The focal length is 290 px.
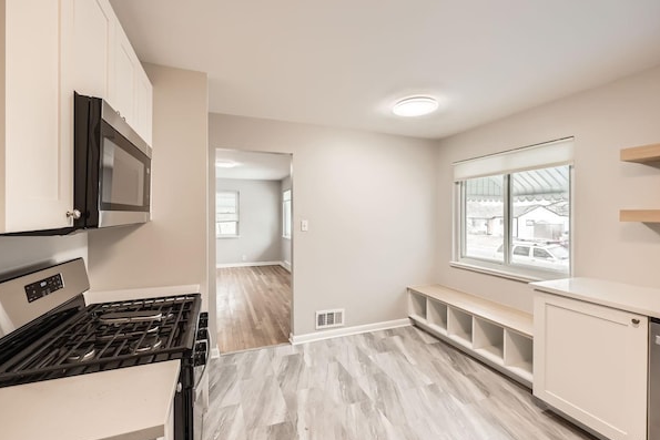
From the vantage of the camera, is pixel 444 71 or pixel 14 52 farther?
pixel 444 71

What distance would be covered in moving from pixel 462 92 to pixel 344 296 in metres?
2.35

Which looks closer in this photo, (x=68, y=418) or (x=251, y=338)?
(x=68, y=418)

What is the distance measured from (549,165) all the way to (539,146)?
0.20 meters

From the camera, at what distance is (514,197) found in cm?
299

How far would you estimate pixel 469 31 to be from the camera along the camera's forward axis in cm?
160

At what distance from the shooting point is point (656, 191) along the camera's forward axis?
6.46 feet

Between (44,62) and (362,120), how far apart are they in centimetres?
265

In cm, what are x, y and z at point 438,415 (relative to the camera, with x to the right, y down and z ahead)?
(76, 136, 202)

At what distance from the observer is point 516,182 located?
9.69ft

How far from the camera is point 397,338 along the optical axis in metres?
3.24

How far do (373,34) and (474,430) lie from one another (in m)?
2.53

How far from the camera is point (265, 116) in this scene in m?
2.92

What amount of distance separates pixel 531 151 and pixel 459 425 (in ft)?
7.88

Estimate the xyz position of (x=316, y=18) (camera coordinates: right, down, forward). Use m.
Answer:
(-0.07, -1.05, 1.49)

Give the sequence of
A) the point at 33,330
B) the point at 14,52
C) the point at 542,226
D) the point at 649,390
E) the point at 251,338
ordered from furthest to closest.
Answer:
the point at 251,338 → the point at 542,226 → the point at 649,390 → the point at 33,330 → the point at 14,52

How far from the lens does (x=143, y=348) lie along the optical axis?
1.08 metres

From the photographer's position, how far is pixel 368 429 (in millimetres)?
1878

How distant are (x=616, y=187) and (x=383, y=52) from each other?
78.9 inches

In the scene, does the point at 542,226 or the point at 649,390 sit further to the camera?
the point at 542,226

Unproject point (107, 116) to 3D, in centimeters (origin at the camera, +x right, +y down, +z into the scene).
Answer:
(-75, -35, 94)

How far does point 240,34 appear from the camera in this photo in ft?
5.33

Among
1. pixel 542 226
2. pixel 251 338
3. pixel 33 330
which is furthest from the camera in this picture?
pixel 251 338
